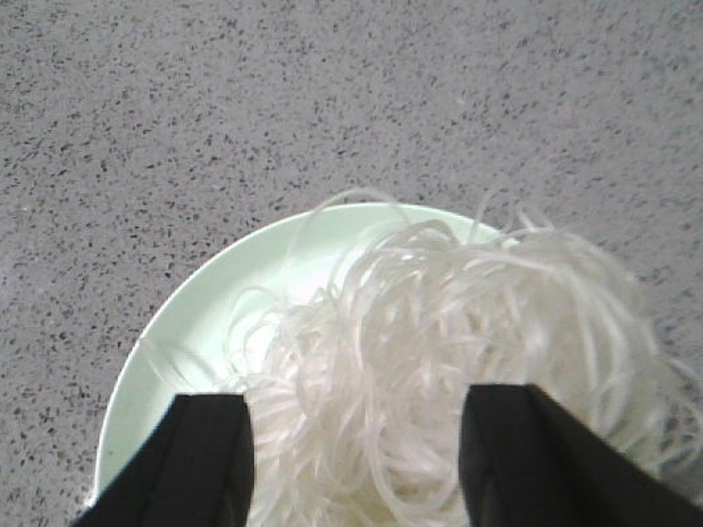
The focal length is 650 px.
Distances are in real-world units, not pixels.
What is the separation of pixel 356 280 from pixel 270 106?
0.111 m

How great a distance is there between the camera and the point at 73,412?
0.247 meters

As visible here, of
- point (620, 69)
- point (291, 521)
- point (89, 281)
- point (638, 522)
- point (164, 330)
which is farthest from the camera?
point (620, 69)

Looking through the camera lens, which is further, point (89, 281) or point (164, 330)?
point (89, 281)

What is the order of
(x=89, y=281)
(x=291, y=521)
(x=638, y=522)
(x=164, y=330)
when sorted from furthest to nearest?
1. (x=89, y=281)
2. (x=164, y=330)
3. (x=291, y=521)
4. (x=638, y=522)

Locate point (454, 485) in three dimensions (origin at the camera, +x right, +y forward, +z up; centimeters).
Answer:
(3.0, 19.0, -6.4)

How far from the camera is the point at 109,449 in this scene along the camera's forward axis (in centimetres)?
22.2

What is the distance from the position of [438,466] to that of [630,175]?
0.152m

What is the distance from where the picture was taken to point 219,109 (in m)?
0.302

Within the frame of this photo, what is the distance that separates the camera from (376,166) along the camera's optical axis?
0.927ft

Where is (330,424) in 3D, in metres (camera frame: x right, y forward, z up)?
(-0.007, 0.204, -0.050)

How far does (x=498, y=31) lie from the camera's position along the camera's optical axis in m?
0.308

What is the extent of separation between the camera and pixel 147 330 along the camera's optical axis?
23.6 centimetres

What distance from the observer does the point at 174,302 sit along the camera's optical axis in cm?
24.1

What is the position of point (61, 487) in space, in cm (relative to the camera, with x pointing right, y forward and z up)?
(-10.4, 23.5, -8.1)

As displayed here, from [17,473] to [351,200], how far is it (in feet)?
0.539

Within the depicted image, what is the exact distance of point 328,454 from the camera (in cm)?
20.1

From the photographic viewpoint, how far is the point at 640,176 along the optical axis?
27.0 cm

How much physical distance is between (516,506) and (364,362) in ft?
0.409

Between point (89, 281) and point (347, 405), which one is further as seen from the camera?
point (89, 281)

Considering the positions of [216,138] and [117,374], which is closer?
[117,374]

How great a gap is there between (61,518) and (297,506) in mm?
93

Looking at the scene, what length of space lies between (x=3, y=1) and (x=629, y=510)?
1.253 ft
